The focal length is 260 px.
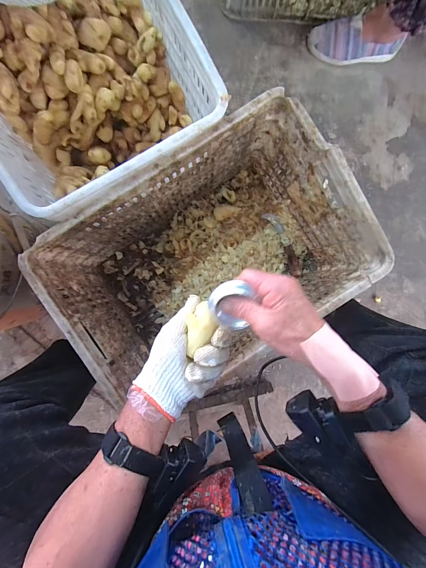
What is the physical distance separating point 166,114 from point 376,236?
498 mm

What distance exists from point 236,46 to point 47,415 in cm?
90.9

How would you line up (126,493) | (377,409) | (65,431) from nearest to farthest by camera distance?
(377,409), (126,493), (65,431)

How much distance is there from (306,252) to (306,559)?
58.9 cm

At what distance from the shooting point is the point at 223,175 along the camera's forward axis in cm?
60.3

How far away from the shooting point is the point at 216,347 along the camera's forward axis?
30.8cm

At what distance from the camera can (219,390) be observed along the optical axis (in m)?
0.693

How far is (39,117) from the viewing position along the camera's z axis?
476mm

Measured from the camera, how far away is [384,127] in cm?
70.7

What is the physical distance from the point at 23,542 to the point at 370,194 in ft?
3.016

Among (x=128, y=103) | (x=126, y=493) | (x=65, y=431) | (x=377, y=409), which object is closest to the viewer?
(x=377, y=409)

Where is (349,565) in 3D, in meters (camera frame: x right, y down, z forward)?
(0.103, 0.211, 0.193)

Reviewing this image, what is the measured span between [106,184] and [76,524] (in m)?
0.403

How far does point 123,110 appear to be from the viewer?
527mm

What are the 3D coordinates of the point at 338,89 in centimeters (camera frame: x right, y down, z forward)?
(34.3, -53.1, 70.3)

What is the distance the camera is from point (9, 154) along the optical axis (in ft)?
1.401

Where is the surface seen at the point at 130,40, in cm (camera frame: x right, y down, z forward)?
(-16.4, -48.1, 50.7)

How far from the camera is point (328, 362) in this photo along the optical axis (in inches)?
9.29

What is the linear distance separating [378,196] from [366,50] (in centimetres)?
36.5

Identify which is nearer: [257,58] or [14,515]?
[14,515]

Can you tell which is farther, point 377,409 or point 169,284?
point 169,284

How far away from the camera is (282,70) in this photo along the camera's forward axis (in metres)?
0.680

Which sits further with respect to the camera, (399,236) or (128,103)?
(399,236)
